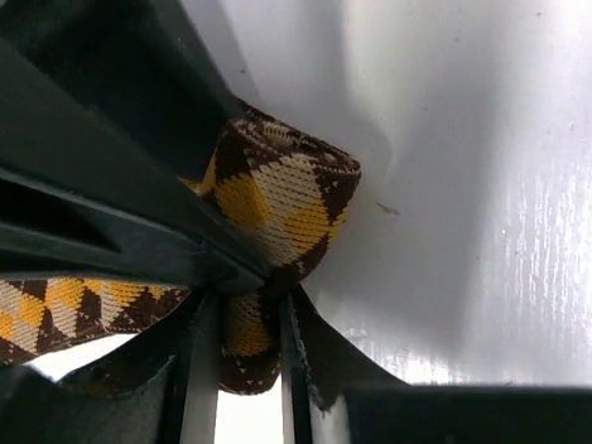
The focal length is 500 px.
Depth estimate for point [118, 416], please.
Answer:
4.4 cm
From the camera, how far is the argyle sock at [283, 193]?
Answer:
12.5 cm
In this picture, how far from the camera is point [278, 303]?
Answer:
13.2 cm
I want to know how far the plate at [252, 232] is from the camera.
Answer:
can't see any plate
